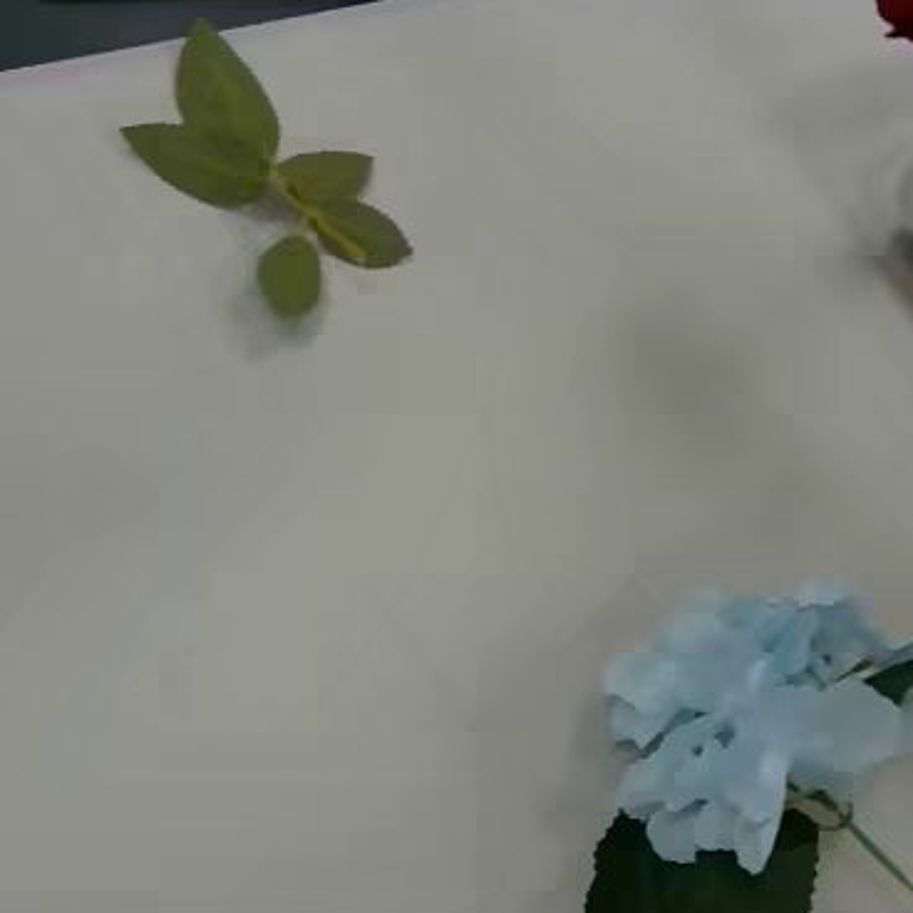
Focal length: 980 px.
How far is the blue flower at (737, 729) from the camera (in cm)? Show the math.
True span ≈ 12.6 cm
Opposite edges: (623, 811), (876, 631)
Span in the image = sqrt((876 - 623)^2 + (811 - 631)^2) = 310 px
Depth = focal length * true span / span in the image = 980 * 12.6 / 310 = 39.8 cm
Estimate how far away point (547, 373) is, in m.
0.475
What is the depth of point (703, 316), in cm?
54.4
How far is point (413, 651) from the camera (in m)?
0.391
